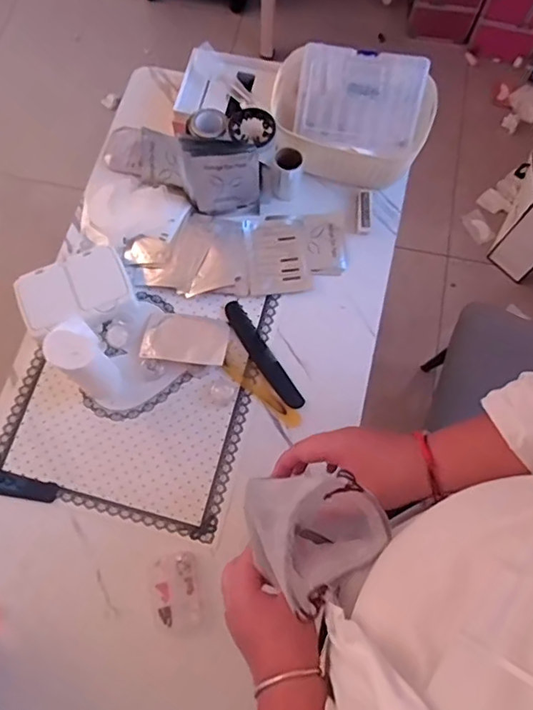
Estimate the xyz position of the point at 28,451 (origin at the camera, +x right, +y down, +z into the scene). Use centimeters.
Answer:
(-29.0, 11.7, 65.0)

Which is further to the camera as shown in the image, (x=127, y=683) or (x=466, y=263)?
(x=466, y=263)

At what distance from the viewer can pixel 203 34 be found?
5.965 feet

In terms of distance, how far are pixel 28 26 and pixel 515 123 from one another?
1.599m

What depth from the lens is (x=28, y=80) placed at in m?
1.805

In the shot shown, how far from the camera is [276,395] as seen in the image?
2.202 ft

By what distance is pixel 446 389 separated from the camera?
3.619ft

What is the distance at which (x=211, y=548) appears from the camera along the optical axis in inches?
24.24

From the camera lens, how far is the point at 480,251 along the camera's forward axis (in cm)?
155.7

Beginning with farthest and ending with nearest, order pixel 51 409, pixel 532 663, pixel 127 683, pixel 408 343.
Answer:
pixel 408 343 > pixel 51 409 > pixel 127 683 > pixel 532 663

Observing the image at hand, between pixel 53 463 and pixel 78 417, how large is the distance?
0.200ft

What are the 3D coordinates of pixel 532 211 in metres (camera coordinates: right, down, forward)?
(0.664, -0.357, 1.326)

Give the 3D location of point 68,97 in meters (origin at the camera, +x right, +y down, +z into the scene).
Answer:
(-0.683, -0.888, 1.832)

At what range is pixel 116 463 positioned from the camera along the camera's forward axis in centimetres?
64.6

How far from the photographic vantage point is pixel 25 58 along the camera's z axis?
176.6cm

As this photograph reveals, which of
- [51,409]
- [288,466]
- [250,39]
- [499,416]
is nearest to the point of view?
[499,416]

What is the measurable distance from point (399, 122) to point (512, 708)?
2.249 ft

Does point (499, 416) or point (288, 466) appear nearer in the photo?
point (499, 416)

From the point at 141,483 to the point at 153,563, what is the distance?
9.2 centimetres

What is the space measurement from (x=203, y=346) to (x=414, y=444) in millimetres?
306

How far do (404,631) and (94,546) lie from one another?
407 millimetres

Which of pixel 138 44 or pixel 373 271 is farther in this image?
pixel 138 44

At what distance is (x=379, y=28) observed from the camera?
5.981 ft
